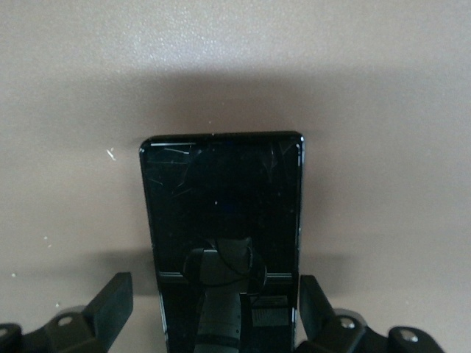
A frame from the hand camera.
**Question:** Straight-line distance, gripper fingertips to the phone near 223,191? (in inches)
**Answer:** 3

